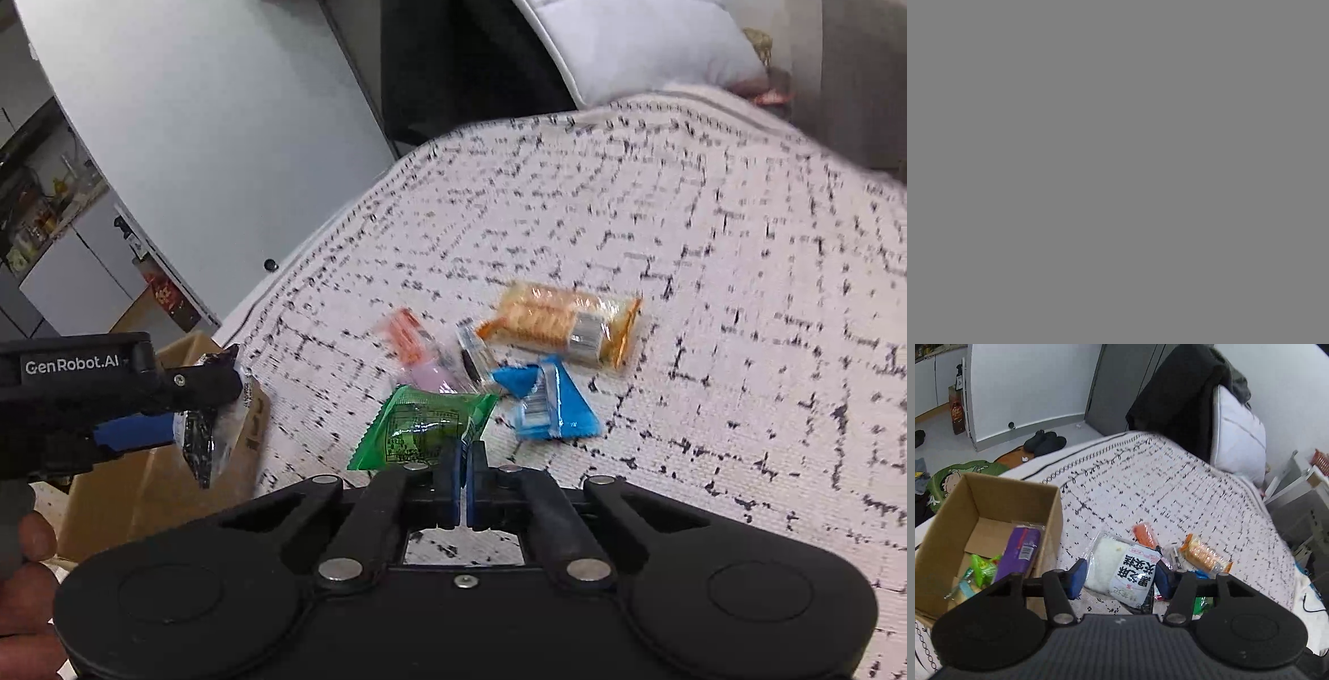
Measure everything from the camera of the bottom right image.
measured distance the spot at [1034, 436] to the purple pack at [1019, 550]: 105.8 cm
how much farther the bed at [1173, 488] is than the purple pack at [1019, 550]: 19.6 cm
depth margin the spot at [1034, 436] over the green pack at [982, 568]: 84.6 cm
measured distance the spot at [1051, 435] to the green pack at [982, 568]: 109.6 cm
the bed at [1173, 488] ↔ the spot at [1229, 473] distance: 20.6 cm
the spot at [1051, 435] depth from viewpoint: 108.3 cm
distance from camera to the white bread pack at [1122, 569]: 13.3 cm
